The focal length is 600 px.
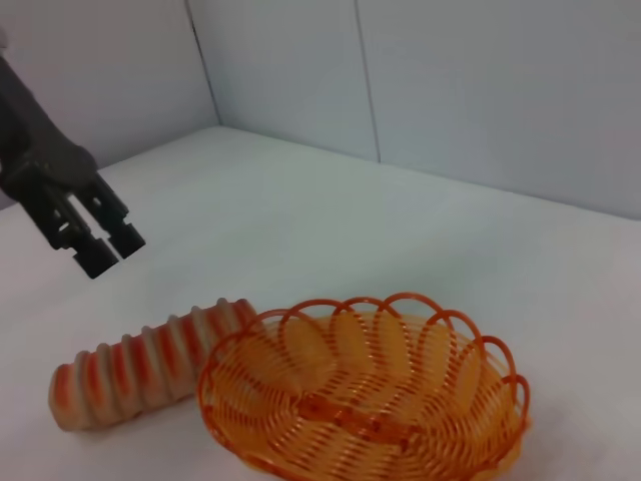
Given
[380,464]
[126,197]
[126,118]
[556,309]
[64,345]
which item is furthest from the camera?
[126,118]

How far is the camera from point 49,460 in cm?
38.0

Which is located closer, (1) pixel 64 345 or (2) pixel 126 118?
(1) pixel 64 345

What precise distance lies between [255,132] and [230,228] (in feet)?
1.053

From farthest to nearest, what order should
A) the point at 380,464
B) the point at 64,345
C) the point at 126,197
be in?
the point at 126,197, the point at 64,345, the point at 380,464

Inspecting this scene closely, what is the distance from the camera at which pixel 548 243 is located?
47.8cm

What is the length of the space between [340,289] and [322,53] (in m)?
0.334

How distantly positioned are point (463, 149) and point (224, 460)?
1.237 ft

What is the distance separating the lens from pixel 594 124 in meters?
0.475

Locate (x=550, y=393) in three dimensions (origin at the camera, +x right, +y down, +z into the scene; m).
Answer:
(0.125, 0.085, 0.342)

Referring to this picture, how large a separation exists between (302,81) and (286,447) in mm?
519

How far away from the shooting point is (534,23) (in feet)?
1.555

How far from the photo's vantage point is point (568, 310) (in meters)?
0.402

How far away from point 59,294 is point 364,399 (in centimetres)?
35.5

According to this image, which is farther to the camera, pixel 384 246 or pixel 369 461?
pixel 384 246

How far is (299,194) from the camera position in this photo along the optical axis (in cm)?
66.8

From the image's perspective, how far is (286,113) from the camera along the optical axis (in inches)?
32.18

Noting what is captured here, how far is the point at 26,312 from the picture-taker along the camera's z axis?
0.559 metres

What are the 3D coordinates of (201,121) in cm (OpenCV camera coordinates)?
(-20.4, -19.5, 98.8)

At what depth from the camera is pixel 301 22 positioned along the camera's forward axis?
0.701m

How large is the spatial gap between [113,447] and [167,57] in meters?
0.692

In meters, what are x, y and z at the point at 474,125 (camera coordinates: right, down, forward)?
(0.137, -0.109, 0.569)
